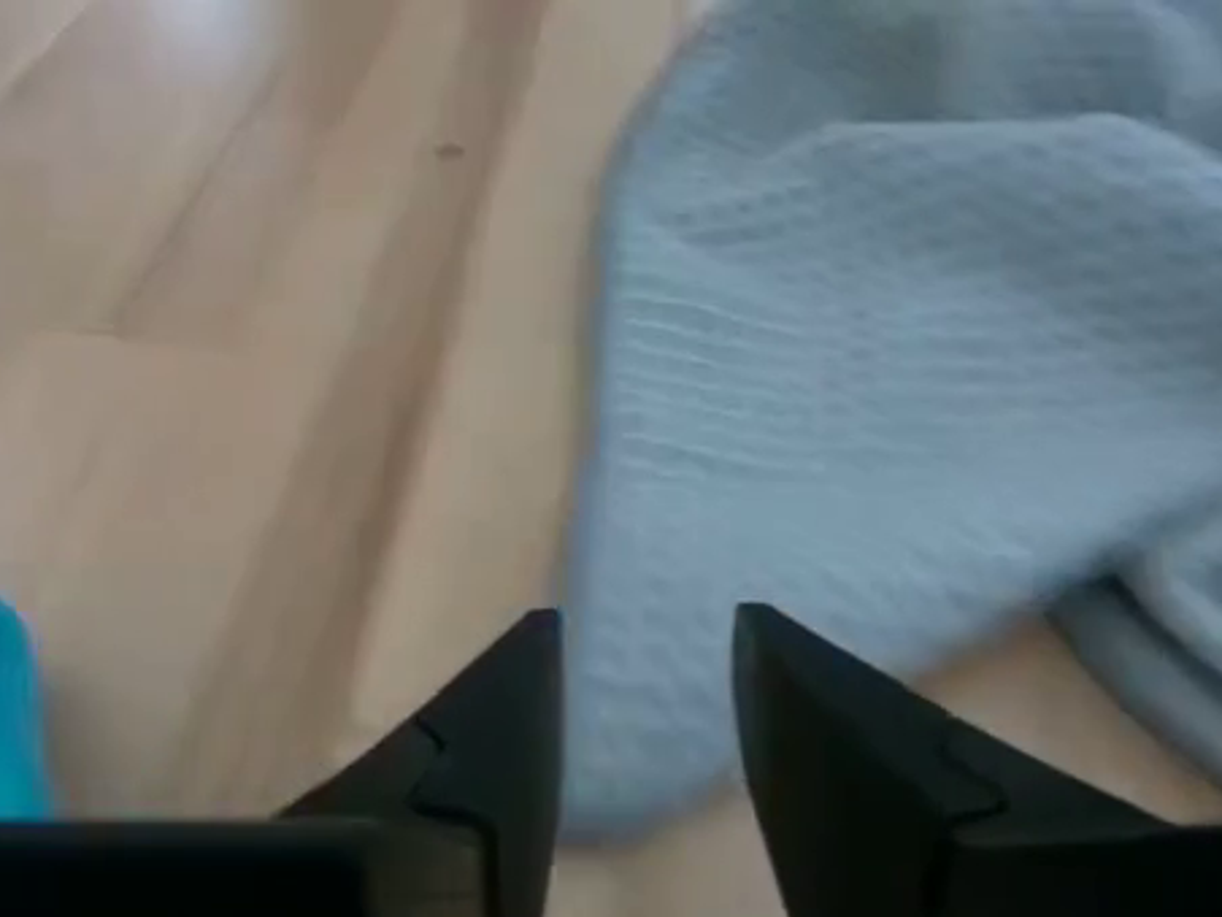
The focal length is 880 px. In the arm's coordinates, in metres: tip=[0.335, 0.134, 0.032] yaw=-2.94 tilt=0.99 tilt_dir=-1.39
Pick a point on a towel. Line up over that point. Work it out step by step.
Towel: pixel (1009, 258)
Spot straight below the gripper: (616, 752)
Error right in the image ≈ 0.085 m
Error up in the image ≈ 0.099 m
Image right, in the arm's axes = (cos(yaw), sin(yaw)) = (cos(-2.94), sin(-2.94)) = (-0.980, -0.200)
Image up, in the arm's axes = (-sin(yaw), cos(yaw)) = (0.200, -0.980)
Move = error right × image right + error up × image up = 0.085 × (-0.980, -0.200) + 0.099 × (0.200, -0.980) = (-0.064, -0.114) m
Target = tip + move = (0.335, 0.134) + (-0.064, -0.114) = (0.271, 0.020) m
Distance to move = √((-0.064)² + (-0.114)²) = 0.131 m
Lined up before the move (within 0.02 m)? 0.131 ≥ 0.02, so no
